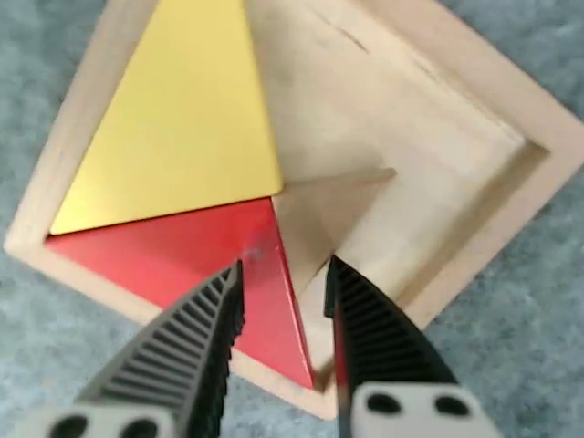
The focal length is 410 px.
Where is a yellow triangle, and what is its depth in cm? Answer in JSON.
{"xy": [181, 143], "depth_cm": 10.7}
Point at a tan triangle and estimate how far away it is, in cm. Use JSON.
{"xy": [319, 210], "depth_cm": 12.0}
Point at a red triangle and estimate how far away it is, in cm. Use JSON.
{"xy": [157, 257], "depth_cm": 12.3}
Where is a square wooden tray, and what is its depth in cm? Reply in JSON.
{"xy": [376, 84], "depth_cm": 10.5}
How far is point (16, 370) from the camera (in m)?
0.152
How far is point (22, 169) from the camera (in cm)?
11.8
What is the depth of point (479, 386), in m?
0.149
